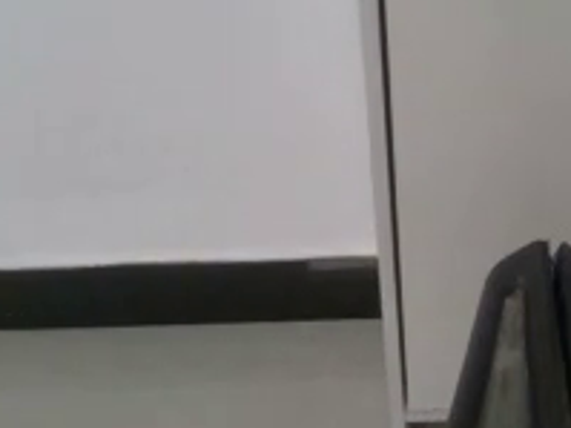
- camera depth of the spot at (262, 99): 93.2 cm
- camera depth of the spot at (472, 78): 54.1 cm
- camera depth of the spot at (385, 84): 53.5 cm
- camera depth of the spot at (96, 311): 108.3 cm
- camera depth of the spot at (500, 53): 53.1 cm
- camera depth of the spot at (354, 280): 102.8 cm
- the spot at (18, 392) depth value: 103.3 cm
